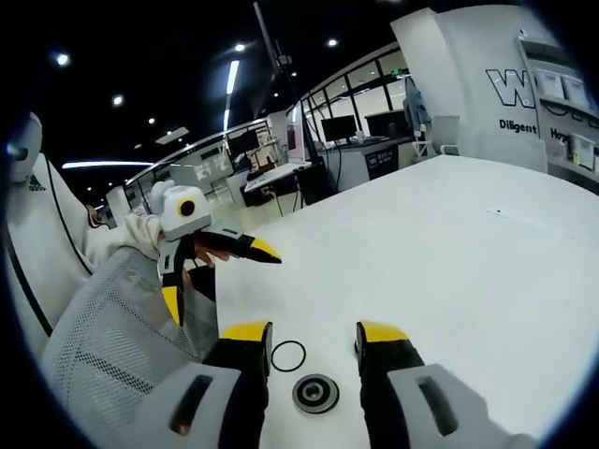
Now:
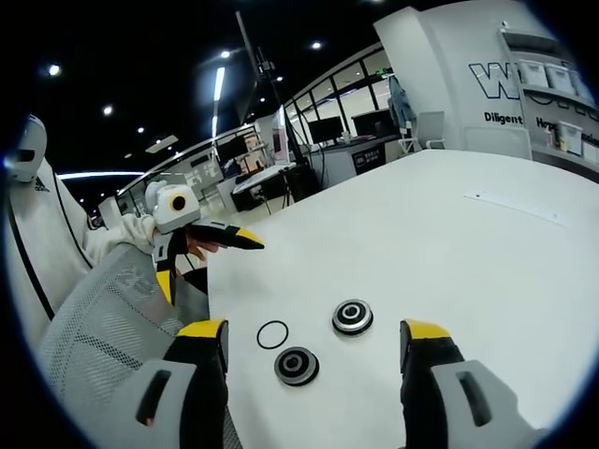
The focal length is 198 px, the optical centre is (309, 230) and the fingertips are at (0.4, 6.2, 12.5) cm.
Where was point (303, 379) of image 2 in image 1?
[323, 408]
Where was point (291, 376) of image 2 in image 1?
[311, 405]
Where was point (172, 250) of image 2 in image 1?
[179, 258]
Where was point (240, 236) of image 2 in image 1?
[254, 247]
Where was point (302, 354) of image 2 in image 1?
[323, 382]
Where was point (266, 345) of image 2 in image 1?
[281, 367]
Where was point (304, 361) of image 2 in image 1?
[325, 390]
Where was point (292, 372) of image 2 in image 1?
[312, 402]
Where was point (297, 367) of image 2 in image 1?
[317, 396]
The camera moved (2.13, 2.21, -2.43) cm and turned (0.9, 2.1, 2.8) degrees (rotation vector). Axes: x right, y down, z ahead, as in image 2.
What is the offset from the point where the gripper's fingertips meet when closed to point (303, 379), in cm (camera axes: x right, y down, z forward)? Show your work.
Same point in image 1: (323, 408)
Lens distortion: too large to triangulate
Depth by eye ≈ 14.1 cm
Right of the camera ≈ -0.6 cm
Down from the camera ≈ 13.4 cm
From the fingertips = (right, down, depth) - fingertips = (-0.6, 13.4, 14.1) - (0.4, 6.2, 12.5) = (-1.0, 7.2, 1.6) cm
Between the fingers? no
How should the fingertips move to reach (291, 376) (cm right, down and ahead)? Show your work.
Same point in image 1: (311, 405)
Lens distortion: too large to triangulate
Depth by eye ≈ 14.4 cm
Right of the camera ≈ -1.7 cm
Down from the camera ≈ 13.3 cm
From the fingertips = (right, down, depth) - fingertips = (-1.7, 13.3, 14.4) - (0.4, 6.2, 12.5) = (-2.1, 7.1, 1.9) cm
Between the fingers? no
